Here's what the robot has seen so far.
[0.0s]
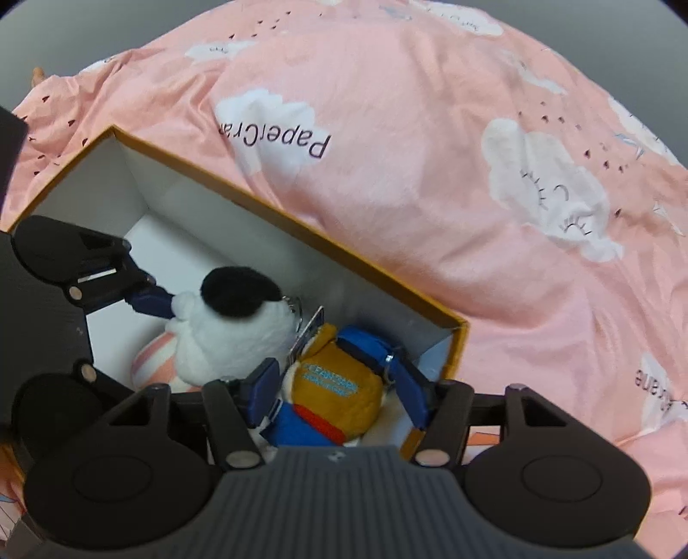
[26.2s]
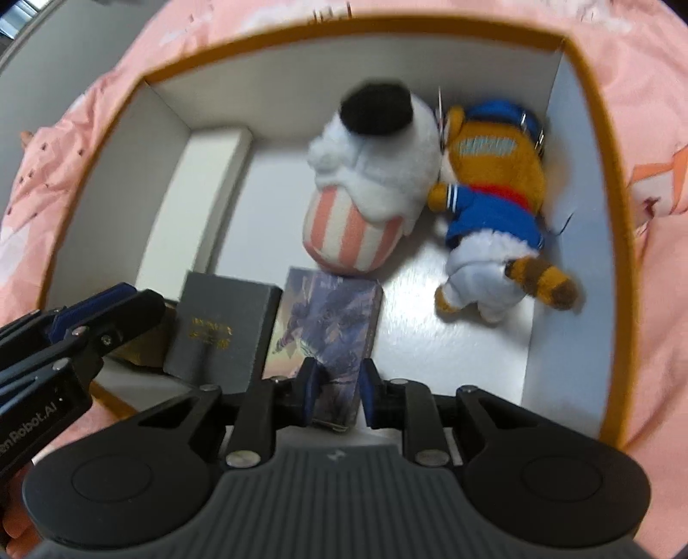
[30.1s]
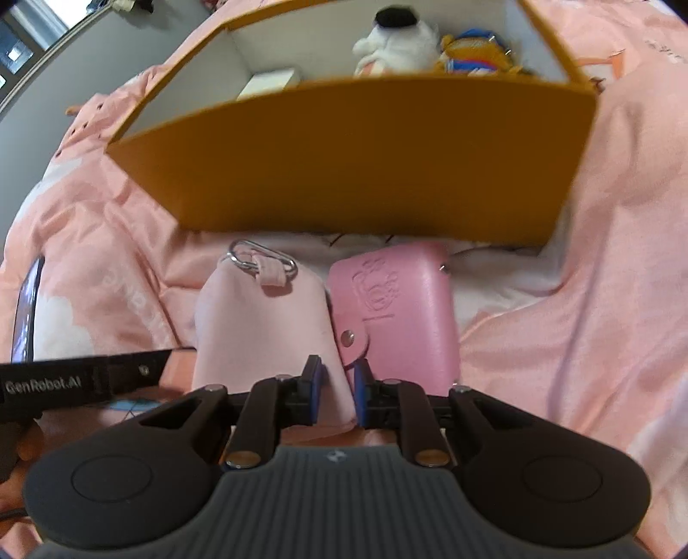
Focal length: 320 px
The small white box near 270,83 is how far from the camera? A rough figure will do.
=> 0.29 metres
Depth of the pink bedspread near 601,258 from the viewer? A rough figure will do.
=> 0.13 metres
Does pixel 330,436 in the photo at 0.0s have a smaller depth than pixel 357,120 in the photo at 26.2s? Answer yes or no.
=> no
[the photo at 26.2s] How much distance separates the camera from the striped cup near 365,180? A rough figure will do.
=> 0.15 metres
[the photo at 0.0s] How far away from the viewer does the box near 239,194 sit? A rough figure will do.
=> 0.17 metres
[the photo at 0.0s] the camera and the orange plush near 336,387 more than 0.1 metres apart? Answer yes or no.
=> yes
